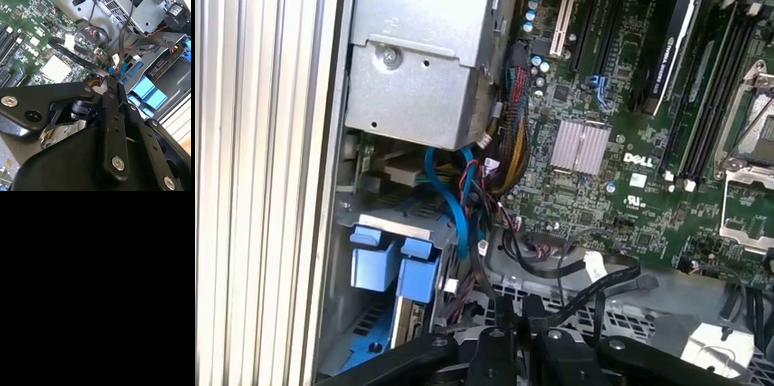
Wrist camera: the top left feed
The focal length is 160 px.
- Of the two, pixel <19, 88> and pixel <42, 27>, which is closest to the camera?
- pixel <19, 88>
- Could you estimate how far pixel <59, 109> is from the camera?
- ~9.7 cm
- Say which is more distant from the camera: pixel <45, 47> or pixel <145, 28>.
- pixel <45, 47>
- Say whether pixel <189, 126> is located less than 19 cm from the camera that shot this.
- no
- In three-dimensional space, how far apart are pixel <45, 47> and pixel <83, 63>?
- ~17.6 cm
